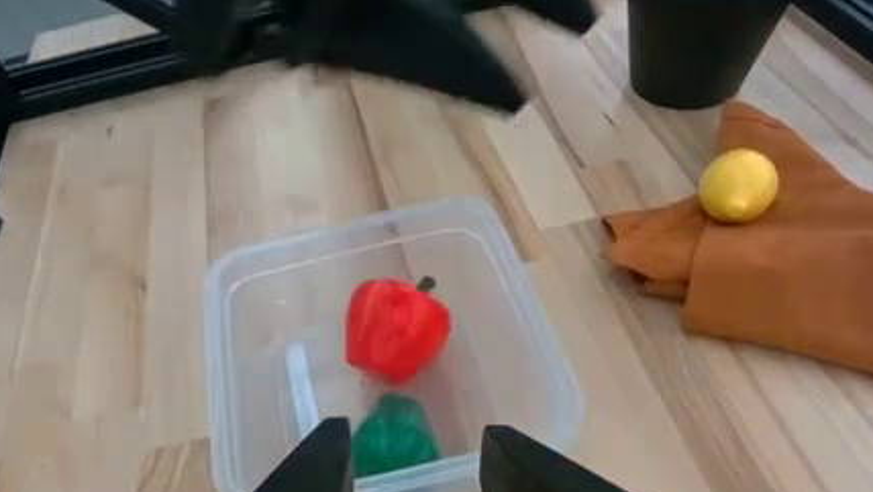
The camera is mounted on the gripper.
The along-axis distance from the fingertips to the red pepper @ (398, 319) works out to 24.2 cm.
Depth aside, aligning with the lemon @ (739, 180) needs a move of 22.7 cm right and 0.6 cm up.
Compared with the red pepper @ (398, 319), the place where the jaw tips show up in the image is lower.
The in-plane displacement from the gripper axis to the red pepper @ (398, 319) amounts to 1.6 cm right and 5.9 cm down.
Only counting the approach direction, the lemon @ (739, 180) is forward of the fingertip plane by 31.4 cm.
